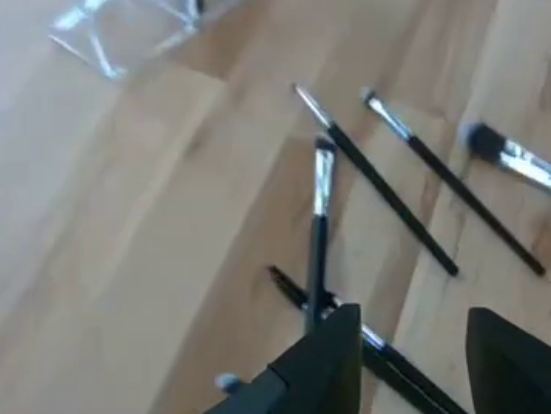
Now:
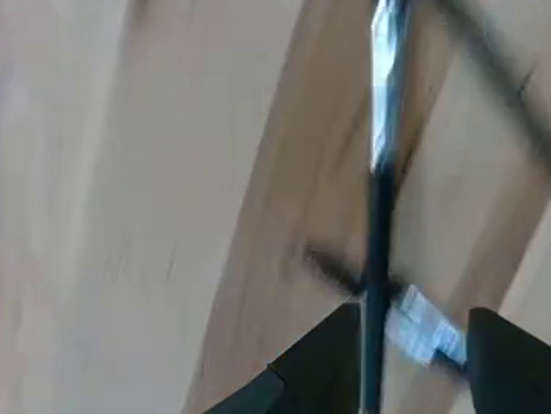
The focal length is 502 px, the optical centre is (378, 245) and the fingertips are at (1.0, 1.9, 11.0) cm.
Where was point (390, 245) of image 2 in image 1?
[324, 272]
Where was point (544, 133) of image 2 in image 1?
[410, 218]
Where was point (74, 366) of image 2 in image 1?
[74, 355]
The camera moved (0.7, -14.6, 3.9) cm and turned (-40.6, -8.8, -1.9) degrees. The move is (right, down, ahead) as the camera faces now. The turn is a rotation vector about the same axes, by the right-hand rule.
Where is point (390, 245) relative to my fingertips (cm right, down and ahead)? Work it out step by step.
Match in image 1: (324, 272)
Lens distortion: small
Without the rotation = (324, 272) rotated by (40.6, 8.8, 1.9) degrees = (407, -141)
Shift in y = -141 - 245 = -386 px
Pixels from centre = -141 - 245 = -386 px
Depth = (focal length * move down - pixels from centre * move ahead) / shift = (502 * (-14.6) - (-386) * 3.9) / (-386) = (-7329.2 - (-1505.4)) / (-386) = -5823.8 / (-386) = 15.1 cm
Right of the camera = (x - centre x) * depth / focal length = (390 - 378) * 15.1 / 502 = 0.4 cm
Down from the camera = (y - centre y) * depth / focal length = (245 - 245) * 15.1 / 502 = 0.0 cm
From the fingertips = (right, down, depth) - fingertips = (0.4, 0.0, 15.1) - (1.0, 1.9, 11.0) = (-0.6, -1.9, 4.1) cm
Is that point where the fingertips would close? no
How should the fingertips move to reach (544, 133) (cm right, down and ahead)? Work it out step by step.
Match in image 1: (410, 218)
Lens distortion: small
Without the rotation = (410, 218) rotated by (40.6, 8.8, 1.9) degrees = (530, -240)
Shift in y = -240 - 133 = -373 px
Pixels from centre = -240 - 245 = -485 px
Depth = (focal length * move down - pixels from centre * move ahead) / shift = (502 * (-14.6) - (-485) * 3.9) / (-373) = (-7329.2 - (-1891.5)) / (-373) = -5437.7 / (-373) = 14.6 cm
Right of the camera = (x - centre x) * depth / focal length = (544 - 378) * 14.6 / 502 = 4.8 cm
Down from the camera = (y - centre y) * depth / focal length = (133 - 245) * 14.6 / 502 = -3.3 cm
From the fingertips = (right, down, depth) - fingertips = (4.8, -3.3, 14.6) - (1.0, 1.9, 11.0) = (3.8, -5.2, 3.6) cm
Is that point where the fingertips would close? no
